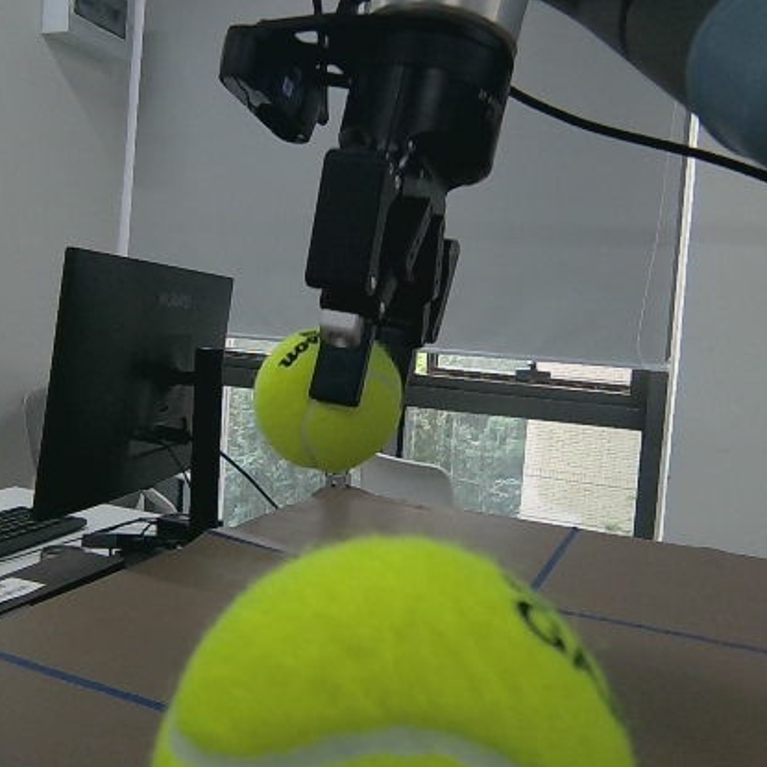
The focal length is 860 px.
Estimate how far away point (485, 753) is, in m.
0.105
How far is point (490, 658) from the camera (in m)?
0.112
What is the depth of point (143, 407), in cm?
117.3
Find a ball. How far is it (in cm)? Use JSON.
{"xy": [387, 668], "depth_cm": 10.9}
